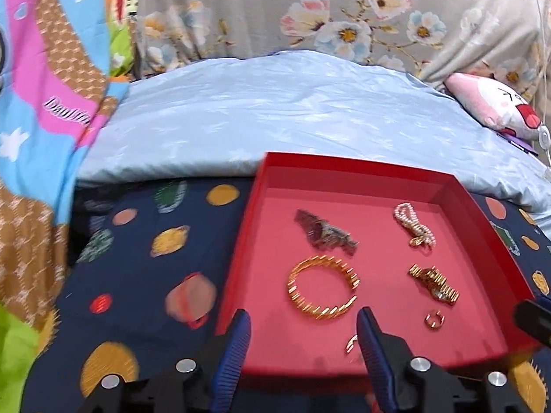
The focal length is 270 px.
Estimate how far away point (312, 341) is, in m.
0.18
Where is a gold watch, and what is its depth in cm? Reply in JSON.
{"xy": [433, 288], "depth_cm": 22.2}
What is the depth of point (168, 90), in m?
0.55
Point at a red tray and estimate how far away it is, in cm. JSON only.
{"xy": [495, 238], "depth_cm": 22.1}
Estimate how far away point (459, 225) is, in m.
0.28
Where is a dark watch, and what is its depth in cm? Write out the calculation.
Position in the image: (325, 231)
Opposite edges: (317, 249), (330, 223)
Apparent size = sqrt((330 - 317)^2 + (249 - 223)^2) = 29 px
Actual size: about 2.8 cm
Distance from the camera = focal length * actual size / apparent size = 270 * 2.8 / 29 = 26.1 cm
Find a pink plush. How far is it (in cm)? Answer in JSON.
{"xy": [495, 99], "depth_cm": 68.0}
